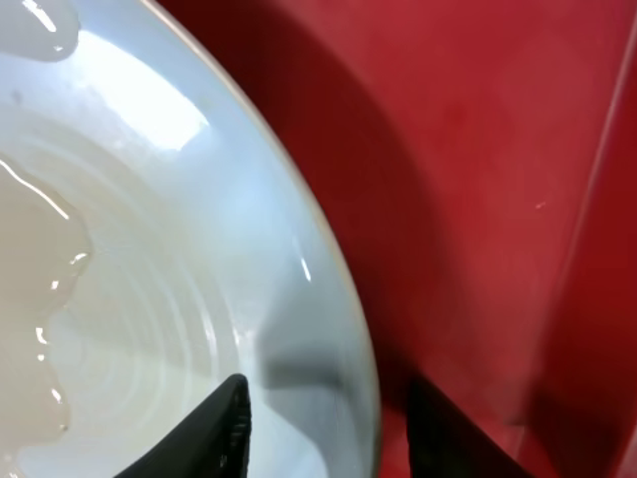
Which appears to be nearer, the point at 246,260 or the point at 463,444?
the point at 463,444

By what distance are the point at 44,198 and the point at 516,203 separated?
0.337 ft

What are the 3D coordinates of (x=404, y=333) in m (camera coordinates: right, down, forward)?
(0.018, 0.020, 0.092)

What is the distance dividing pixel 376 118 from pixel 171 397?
0.087m

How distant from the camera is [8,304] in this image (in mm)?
116

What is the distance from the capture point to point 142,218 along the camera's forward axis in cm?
9.5

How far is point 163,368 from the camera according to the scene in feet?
0.359

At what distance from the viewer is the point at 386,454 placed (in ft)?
0.343

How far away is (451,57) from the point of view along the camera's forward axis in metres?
0.073

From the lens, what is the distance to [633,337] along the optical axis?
0.226ft

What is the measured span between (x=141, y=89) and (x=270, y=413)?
0.257 feet

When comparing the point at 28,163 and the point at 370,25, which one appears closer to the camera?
the point at 370,25

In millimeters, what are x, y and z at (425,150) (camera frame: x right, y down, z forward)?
(20, -16, 79)

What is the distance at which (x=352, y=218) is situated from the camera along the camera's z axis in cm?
8.6

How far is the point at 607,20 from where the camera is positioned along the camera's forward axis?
6.5 cm

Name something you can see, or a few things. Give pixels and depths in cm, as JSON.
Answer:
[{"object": "plate", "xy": [174, 266], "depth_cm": 9.8}]
